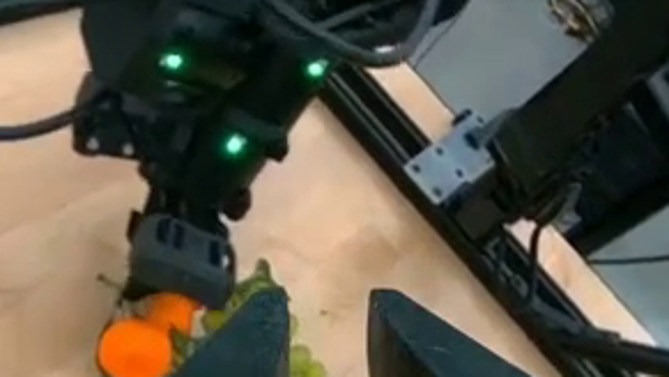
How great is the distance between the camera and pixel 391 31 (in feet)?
1.155

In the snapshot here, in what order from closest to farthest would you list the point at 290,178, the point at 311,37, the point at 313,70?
the point at 311,37, the point at 313,70, the point at 290,178

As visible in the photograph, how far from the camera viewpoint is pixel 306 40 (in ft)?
1.122

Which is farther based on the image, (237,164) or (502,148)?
(502,148)

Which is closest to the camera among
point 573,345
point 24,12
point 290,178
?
point 24,12

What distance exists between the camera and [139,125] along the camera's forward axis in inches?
14.99

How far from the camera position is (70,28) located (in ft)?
2.002

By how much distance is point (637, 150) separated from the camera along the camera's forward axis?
4.592 ft

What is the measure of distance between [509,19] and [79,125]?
3248 mm

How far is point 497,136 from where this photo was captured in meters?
0.708

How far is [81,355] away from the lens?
0.454 metres

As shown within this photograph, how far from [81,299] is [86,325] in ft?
0.059

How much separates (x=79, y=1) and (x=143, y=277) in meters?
0.345

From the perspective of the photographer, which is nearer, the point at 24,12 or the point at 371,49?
the point at 371,49

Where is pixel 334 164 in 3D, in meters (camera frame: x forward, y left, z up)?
(0.717, 0.002, 0.023)

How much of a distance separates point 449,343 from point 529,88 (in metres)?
3.163

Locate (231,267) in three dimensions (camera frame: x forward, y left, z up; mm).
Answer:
(392, 56, -42)

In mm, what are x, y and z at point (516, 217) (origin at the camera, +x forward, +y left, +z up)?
(725, -169, -27)

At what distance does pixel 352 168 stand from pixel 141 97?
40.4 cm

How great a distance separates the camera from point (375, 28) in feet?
1.153

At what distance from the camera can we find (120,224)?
53.0 cm

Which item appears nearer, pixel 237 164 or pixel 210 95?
pixel 210 95

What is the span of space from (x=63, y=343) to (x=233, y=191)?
0.155 metres
